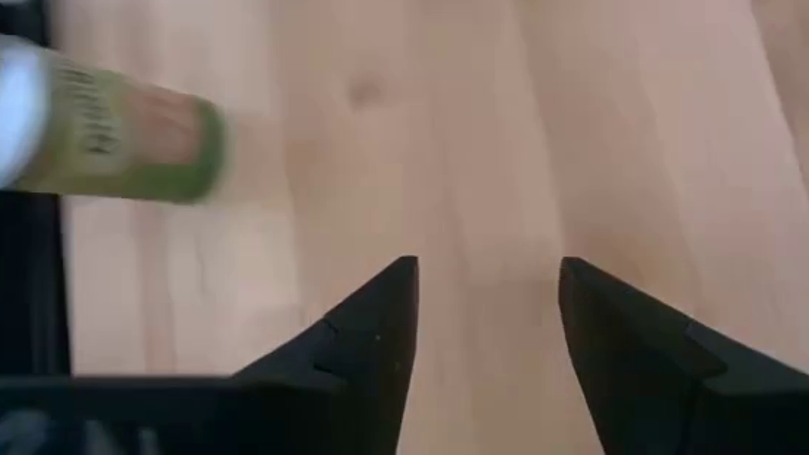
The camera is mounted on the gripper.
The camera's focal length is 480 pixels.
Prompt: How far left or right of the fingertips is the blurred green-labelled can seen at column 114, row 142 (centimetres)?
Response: left by 16.7 cm

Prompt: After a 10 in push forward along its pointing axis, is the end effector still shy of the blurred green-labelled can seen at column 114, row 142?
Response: no

